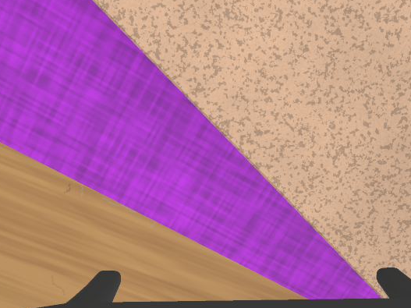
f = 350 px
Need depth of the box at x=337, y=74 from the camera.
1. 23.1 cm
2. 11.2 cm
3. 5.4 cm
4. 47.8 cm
2
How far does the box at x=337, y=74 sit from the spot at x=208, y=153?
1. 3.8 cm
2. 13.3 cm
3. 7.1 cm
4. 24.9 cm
3
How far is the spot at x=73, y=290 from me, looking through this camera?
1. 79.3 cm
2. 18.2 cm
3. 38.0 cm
2
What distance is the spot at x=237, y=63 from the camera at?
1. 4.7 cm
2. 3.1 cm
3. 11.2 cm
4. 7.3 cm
3
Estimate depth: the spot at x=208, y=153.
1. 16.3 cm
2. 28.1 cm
1
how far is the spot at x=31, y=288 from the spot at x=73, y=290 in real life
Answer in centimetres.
2.0 cm
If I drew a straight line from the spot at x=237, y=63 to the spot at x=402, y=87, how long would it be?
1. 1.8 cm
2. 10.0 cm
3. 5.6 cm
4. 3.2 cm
3
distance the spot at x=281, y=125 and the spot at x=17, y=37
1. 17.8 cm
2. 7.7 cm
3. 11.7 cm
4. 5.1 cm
3
